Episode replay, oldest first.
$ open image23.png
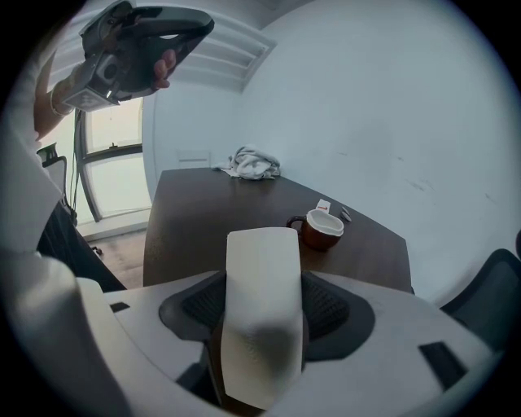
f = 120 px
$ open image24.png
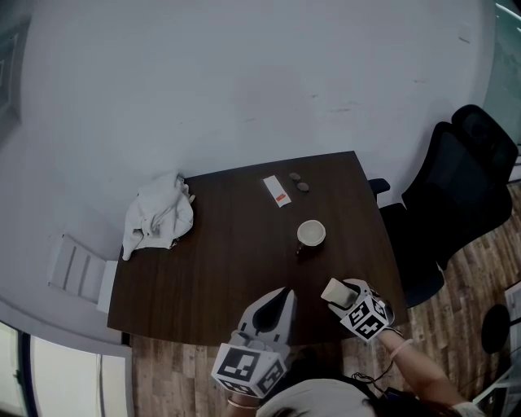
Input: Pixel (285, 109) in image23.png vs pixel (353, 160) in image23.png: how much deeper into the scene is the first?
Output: by 282 millimeters
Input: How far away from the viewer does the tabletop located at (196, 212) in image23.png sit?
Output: Around 357 millimeters.
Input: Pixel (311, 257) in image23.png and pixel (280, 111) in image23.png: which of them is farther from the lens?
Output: Pixel (280, 111) in image23.png, I'd say.
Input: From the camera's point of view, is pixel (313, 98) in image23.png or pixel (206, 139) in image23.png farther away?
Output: Pixel (206, 139) in image23.png is further away.
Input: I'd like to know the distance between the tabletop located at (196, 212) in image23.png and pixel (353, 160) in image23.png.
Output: That's roughly 790 millimeters.
